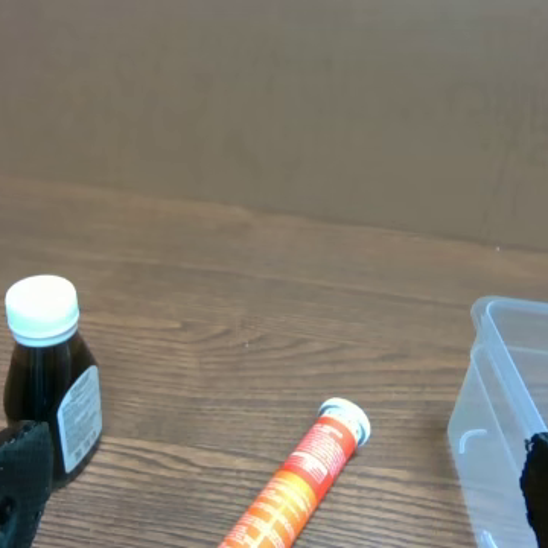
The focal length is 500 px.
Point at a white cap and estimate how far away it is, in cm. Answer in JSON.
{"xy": [43, 299], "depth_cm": 21.6}
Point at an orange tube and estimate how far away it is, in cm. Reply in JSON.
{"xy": [270, 525], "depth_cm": 22.6}
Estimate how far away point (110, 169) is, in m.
0.603
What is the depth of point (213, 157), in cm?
58.8
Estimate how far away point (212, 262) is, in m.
0.488
